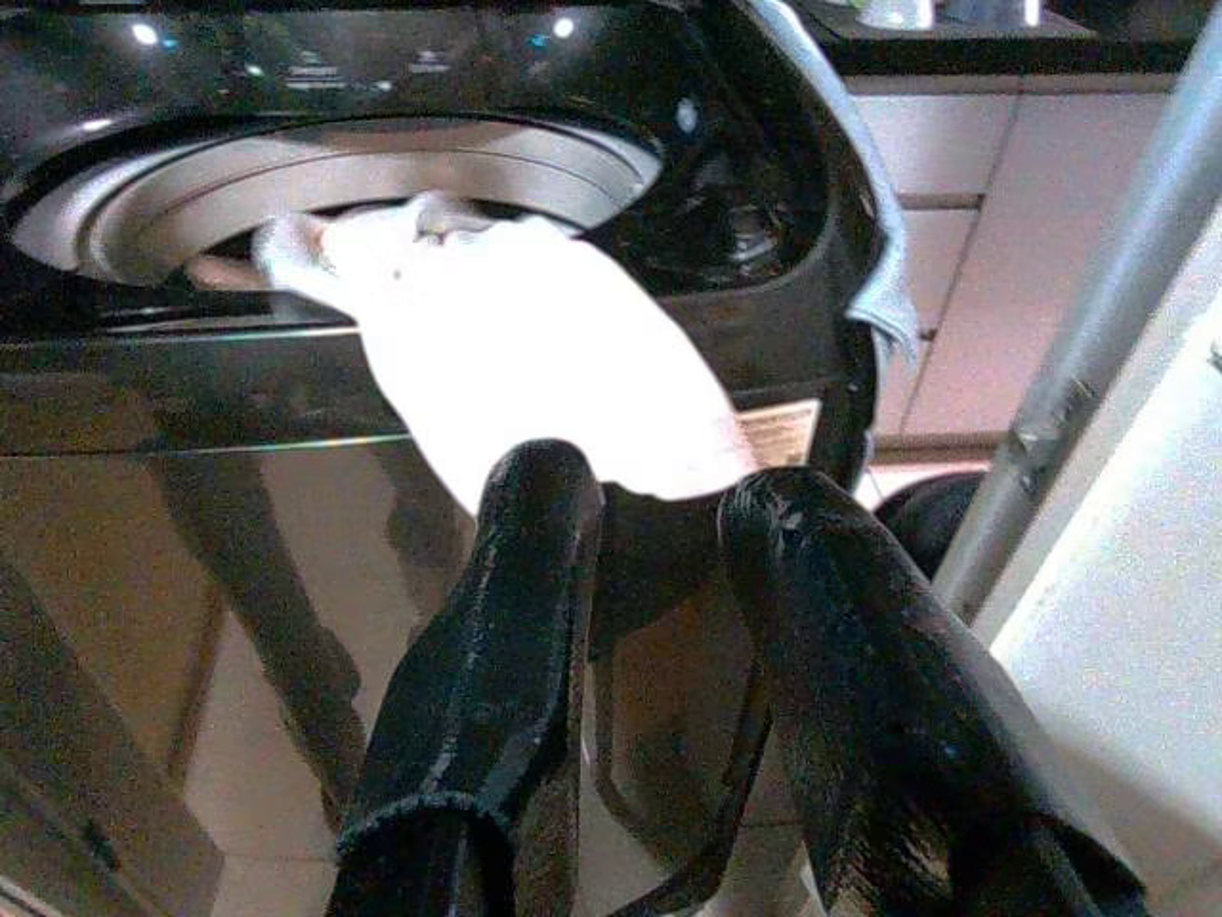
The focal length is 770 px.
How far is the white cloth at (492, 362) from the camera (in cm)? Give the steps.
Actual size: about 9.7 cm
Endpoints: (410, 433), (612, 260)
Size in pixels = sqrt((612 - 410)^2 + (433 - 260)^2) = 266 px
Depth = focal length * actual size / size in pixels = 770 * 9.7 / 266 = 28.1 cm
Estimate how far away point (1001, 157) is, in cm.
86.7
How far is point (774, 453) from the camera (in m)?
0.355
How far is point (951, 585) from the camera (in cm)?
37.4
